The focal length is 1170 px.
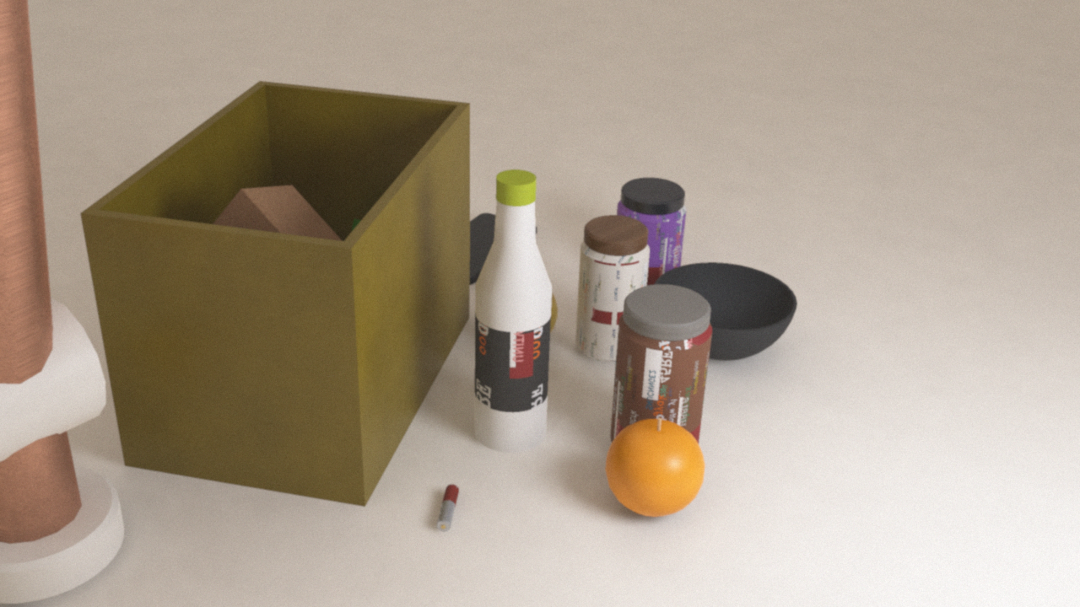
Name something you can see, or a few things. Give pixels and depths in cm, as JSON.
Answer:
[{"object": "bowl", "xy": [737, 305], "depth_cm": 115.1}, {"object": "bottle", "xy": [512, 324], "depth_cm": 90.1}]

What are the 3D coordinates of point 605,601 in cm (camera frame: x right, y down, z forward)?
(4.5, 20.7, 81.3)

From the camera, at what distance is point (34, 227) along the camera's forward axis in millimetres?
690

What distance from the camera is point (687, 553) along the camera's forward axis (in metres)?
0.860

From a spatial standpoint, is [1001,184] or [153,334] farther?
[1001,184]

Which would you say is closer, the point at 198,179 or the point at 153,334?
the point at 153,334

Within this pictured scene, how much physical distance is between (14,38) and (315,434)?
0.365m

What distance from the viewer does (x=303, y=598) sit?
0.807 metres

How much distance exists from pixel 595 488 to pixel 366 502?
17.8cm

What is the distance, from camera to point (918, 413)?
1029 mm

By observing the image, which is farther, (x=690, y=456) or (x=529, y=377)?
(x=529, y=377)

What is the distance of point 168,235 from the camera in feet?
2.671

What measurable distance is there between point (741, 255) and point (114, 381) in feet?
2.239

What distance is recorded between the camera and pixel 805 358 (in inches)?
43.42

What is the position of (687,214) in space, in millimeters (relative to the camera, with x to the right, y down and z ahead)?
(173, -104, 1377)

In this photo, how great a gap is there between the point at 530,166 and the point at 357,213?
419mm

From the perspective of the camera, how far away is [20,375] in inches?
28.94

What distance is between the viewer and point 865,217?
4.543 ft
